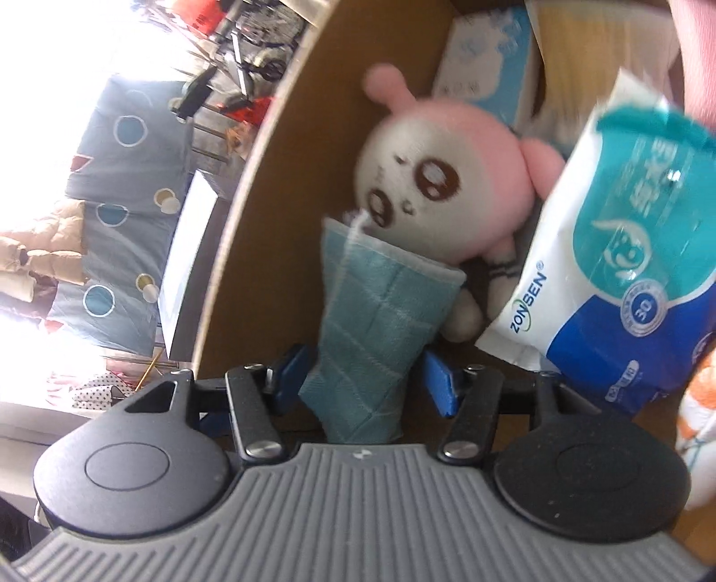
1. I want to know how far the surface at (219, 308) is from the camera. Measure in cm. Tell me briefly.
Estimated at 16.0 cm.
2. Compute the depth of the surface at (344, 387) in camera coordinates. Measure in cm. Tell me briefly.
Maybe 14.7 cm.
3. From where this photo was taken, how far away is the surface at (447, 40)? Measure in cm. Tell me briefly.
Close to 22.6 cm.
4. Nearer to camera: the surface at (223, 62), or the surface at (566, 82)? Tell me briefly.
That's the surface at (566, 82).
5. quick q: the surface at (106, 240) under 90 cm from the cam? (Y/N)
N
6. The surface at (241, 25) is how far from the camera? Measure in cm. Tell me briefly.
Somewhere near 117.6 cm.
